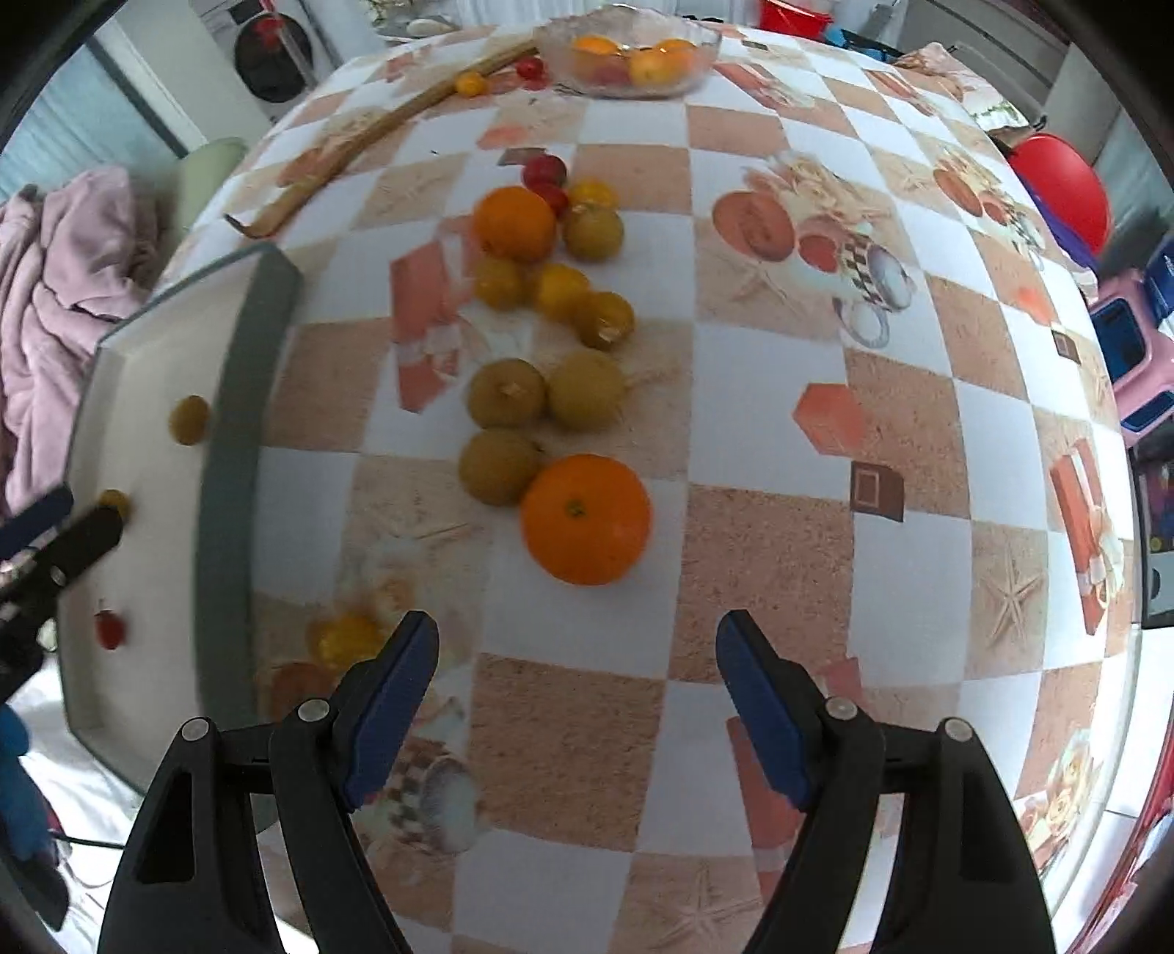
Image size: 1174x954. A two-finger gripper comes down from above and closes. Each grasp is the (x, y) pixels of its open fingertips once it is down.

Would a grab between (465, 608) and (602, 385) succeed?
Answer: No

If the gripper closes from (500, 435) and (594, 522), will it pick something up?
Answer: No

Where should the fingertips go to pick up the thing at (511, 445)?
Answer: [[542, 357], [579, 608]]

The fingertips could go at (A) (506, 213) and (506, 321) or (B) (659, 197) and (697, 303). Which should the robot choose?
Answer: A

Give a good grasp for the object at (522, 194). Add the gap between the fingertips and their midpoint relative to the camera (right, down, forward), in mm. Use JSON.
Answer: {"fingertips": [[462, 260], [648, 245]], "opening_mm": 82, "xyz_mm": [-10, -108, 172]}

